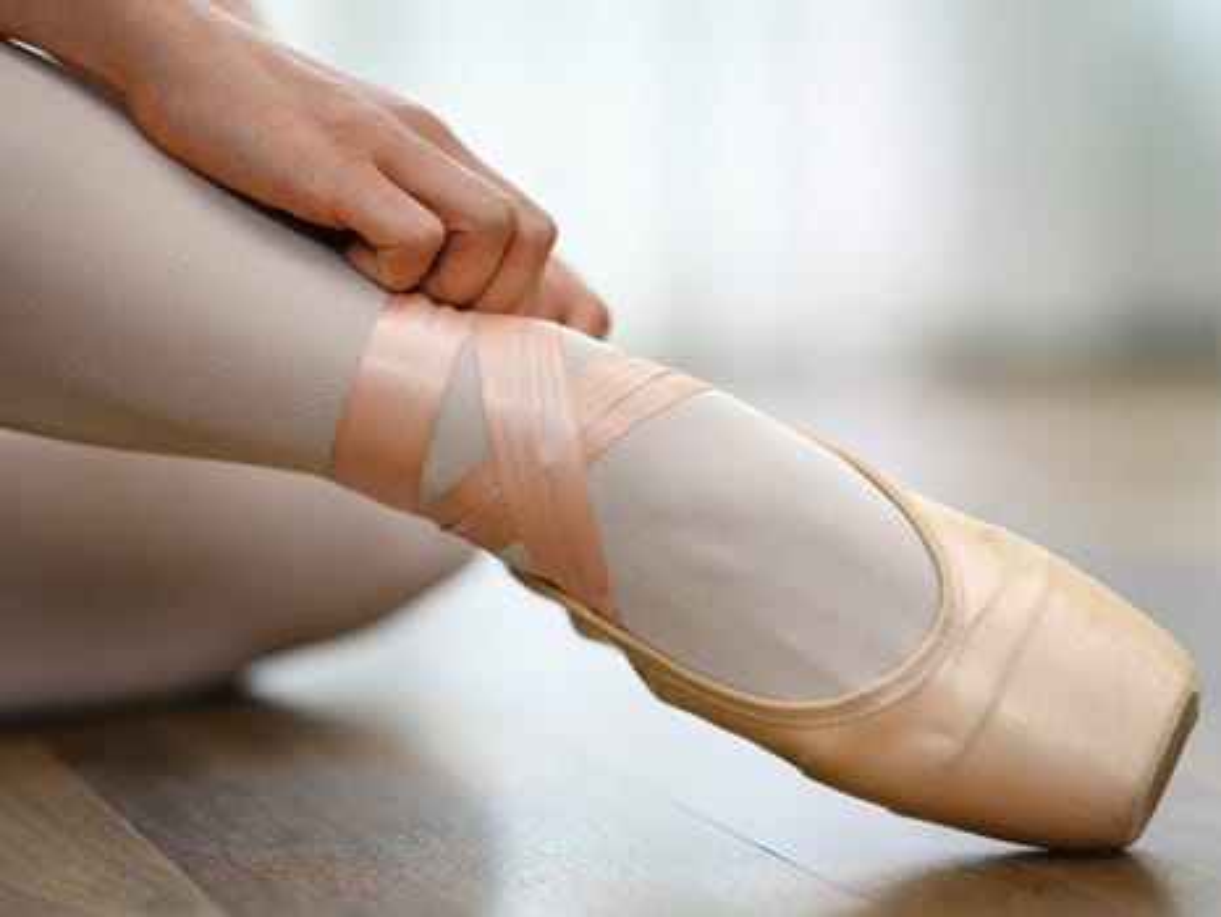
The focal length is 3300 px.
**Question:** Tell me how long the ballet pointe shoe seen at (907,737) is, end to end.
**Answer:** Approximately 25.0 centimetres.

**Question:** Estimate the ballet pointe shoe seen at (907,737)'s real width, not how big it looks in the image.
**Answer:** Best guess: 8.0 centimetres.

